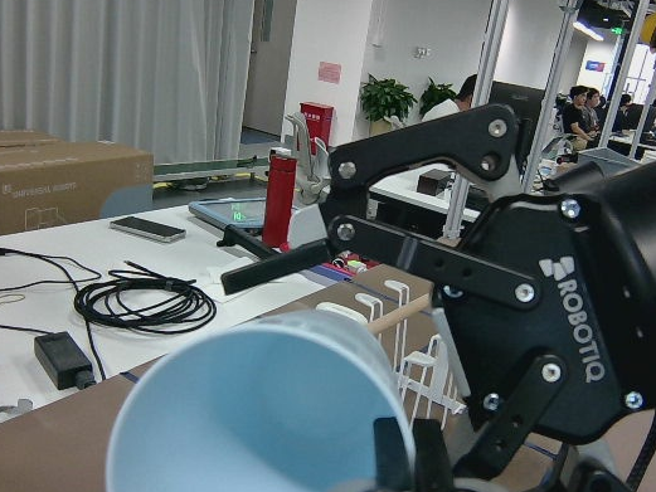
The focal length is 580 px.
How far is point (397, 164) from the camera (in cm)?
18.1
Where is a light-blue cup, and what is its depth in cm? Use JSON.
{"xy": [251, 418], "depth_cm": 20.1}
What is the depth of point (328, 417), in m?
0.21
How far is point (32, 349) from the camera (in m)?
0.86
